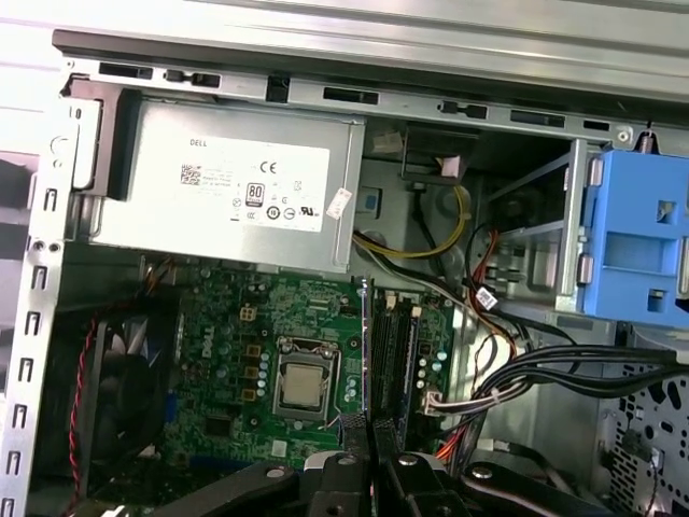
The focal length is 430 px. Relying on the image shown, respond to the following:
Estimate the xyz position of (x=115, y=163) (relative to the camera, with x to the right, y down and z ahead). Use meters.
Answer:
(-0.113, -0.050, 0.211)

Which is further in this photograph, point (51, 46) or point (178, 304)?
point (178, 304)

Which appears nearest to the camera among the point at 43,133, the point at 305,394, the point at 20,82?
the point at 43,133

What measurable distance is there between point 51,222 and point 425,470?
0.663 ft

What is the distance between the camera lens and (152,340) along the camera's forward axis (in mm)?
285

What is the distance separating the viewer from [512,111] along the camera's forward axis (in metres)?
0.207

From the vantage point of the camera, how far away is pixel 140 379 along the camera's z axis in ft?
0.867

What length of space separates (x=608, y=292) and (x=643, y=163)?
0.211ft

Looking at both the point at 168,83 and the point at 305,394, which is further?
the point at 305,394

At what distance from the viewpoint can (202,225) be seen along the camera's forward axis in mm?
217

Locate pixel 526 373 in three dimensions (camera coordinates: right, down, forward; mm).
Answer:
(122, 73, 282)

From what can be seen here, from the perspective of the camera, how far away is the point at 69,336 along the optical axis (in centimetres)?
21.7

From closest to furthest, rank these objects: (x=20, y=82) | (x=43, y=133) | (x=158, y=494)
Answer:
(x=43, y=133), (x=20, y=82), (x=158, y=494)

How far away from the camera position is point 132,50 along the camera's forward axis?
0.668 feet

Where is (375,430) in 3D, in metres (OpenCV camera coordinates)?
(0.011, 0.054, 0.139)

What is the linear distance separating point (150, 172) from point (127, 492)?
0.228 m

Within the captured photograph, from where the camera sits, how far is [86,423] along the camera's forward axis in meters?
0.213

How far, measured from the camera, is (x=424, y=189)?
365 millimetres

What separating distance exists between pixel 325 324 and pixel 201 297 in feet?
0.349

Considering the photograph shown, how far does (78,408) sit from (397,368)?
22.4 centimetres

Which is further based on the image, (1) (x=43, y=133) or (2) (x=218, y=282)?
(2) (x=218, y=282)

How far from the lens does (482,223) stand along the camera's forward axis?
0.354m

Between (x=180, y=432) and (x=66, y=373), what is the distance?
6.42 inches
